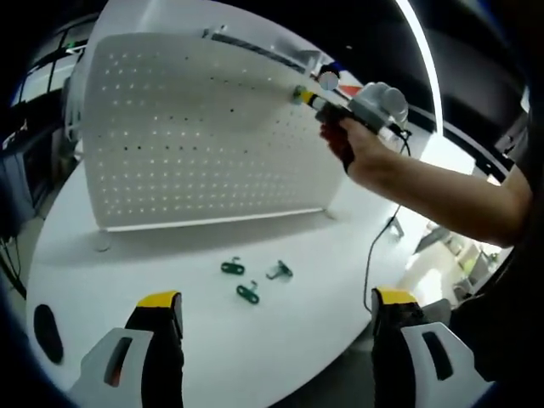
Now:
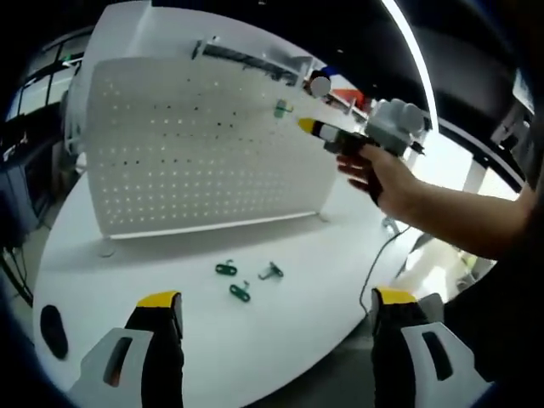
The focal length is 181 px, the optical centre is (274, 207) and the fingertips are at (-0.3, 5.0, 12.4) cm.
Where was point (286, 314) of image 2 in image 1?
[294, 316]
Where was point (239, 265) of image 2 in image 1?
[246, 263]
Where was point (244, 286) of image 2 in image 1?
[251, 287]
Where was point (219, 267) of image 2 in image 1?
[225, 265]
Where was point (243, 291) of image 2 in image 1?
[251, 292]
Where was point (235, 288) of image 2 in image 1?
[242, 289]
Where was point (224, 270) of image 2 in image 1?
[231, 269]
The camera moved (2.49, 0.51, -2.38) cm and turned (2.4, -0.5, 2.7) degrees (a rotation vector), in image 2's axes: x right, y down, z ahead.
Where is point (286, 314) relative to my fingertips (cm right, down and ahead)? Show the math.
Same point in image 1: (294, 316)
Lens distortion: too large to triangulate
Depth by eye ≈ 29.4 cm
Right of the camera ≈ 2.1 cm
Down from the camera ≈ 19.7 cm
From the fingertips = (right, down, depth) - fingertips = (2.1, 19.7, 29.4) - (-0.3, 5.0, 12.4) = (2.4, 14.7, 17.0) cm
If I closed now, would that point be between the fingertips? no
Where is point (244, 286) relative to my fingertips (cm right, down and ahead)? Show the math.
Same point in image 1: (251, 287)
Lens distortion: too large to triangulate
Depth by eye ≈ 32.5 cm
Right of the camera ≈ -5.9 cm
Down from the camera ≈ 15.4 cm
From the fingertips = (right, down, depth) - fingertips = (-5.9, 15.4, 32.5) - (-0.3, 5.0, 12.4) = (-5.6, 10.4, 20.1) cm
If I closed now, would that point be between the fingertips? no
